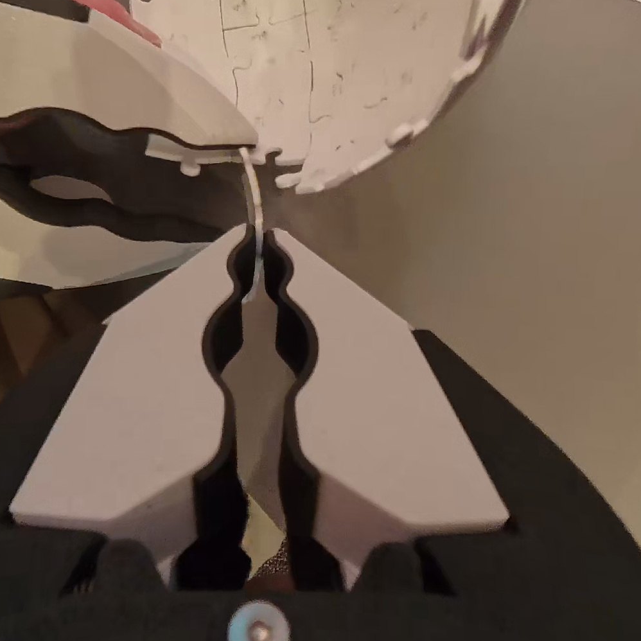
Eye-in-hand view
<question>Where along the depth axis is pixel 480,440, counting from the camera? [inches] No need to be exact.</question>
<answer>3</answer>
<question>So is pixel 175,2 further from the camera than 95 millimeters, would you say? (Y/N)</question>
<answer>Y</answer>
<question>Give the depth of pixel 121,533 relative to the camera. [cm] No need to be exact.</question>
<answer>6</answer>
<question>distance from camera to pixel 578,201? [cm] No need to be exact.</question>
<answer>16</answer>
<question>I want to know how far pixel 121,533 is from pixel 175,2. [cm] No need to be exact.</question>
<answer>16</answer>
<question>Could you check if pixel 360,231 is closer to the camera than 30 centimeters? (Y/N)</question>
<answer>Y</answer>
